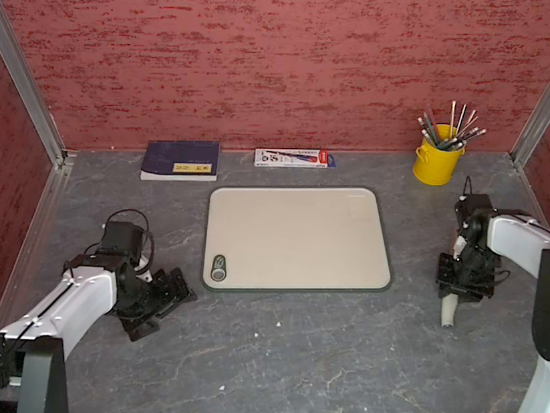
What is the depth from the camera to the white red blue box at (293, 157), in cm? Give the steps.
Edges: (251, 157), (335, 157)
Real span ≈ 21.1 cm
Span in pixels = 335 - 251 = 84 px
Focal length ≈ 480 px
Depth = focal length · real span / span in pixels = 480 · 21.1 / 84 = 120.6 cm
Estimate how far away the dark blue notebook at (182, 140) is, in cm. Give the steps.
Edges: (147, 141), (218, 140)
Real span ≈ 18.2 cm
Span in pixels = √((218 - 147)² + (141 - 140)²) = 71 px
Depth = focal length · real span / span in pixels = 480 · 18.2 / 71 = 123.0 cm
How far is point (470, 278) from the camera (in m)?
0.862
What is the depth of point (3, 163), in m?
1.021
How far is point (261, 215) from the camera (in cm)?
110.3
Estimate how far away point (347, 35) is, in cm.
101.3
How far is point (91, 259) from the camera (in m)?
0.668
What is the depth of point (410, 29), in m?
1.001
